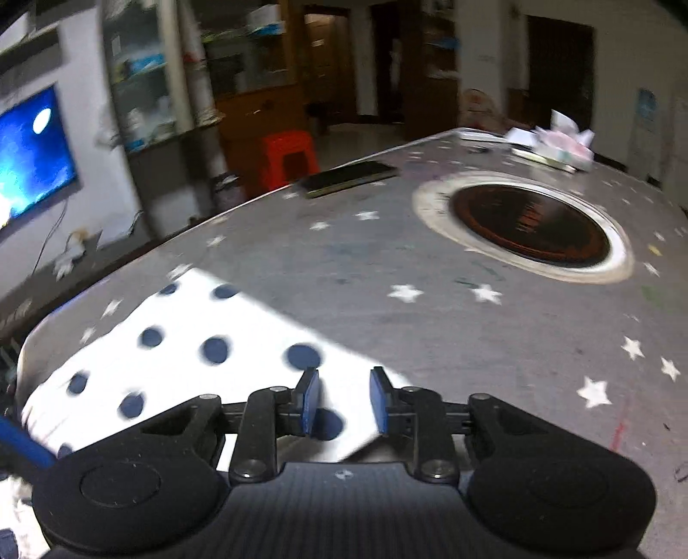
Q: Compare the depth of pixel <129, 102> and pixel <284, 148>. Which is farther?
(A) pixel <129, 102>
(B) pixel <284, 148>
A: (B)
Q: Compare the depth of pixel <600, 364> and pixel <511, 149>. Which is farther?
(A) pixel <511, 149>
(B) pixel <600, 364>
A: (A)
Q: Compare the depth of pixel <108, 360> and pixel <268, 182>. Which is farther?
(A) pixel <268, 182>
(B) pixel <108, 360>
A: (A)
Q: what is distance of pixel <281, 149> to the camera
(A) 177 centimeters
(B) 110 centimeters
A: (A)
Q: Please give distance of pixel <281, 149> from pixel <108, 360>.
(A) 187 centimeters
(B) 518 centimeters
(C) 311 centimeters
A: (A)
